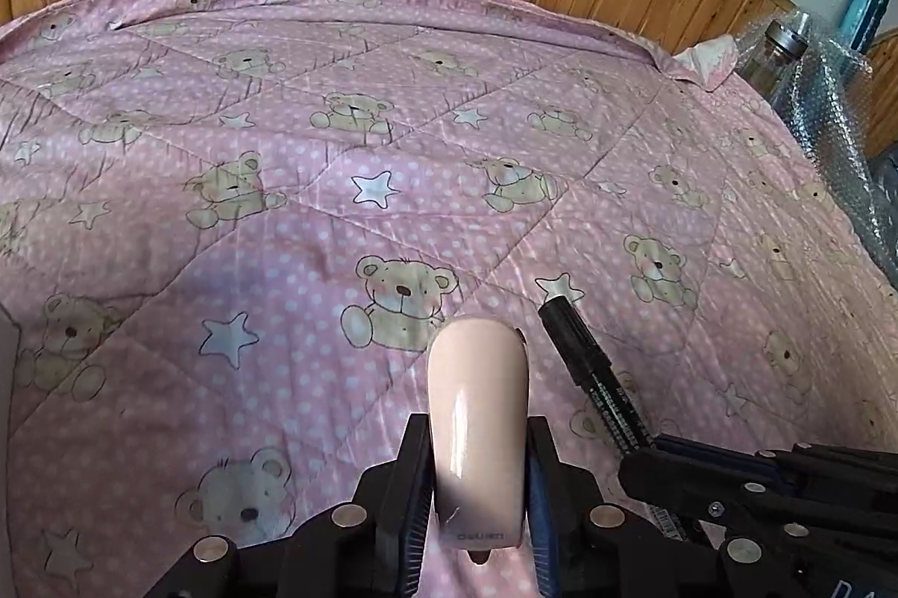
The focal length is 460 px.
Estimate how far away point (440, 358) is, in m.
0.10
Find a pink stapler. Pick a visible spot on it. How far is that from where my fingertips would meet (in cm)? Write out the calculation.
Where the fingertips would meet: pixel (475, 429), depth: about 13.1 cm
Pink stapler: pixel (477, 439), depth: about 9.8 cm
Forward = object depth - fingertip depth = 9.8 - 13.1 = -3.3 cm
Right of the fingertips: about 0.0 cm
Down from the fingertips: about -0.6 cm
Distance = sqrt(forward^2 + right^2 + down^2) = sqrt((-3.3)^2 + 0.0^2 + (-0.6)^2) = 3.4 cm
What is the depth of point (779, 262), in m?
0.36
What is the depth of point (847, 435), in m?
0.26
